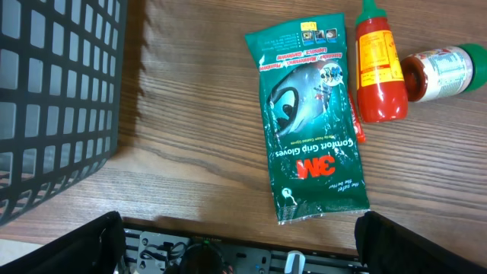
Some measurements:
If the bottle at pixel (381, 87) were pushed straight away from the packet at pixel (298, 49), which way would it move from the camera's view, right or left?
right
Camera's view: is leftward or rightward the way to push the packet at pixel (298, 49) so it ends up touching the bottle at pixel (381, 87)?
rightward
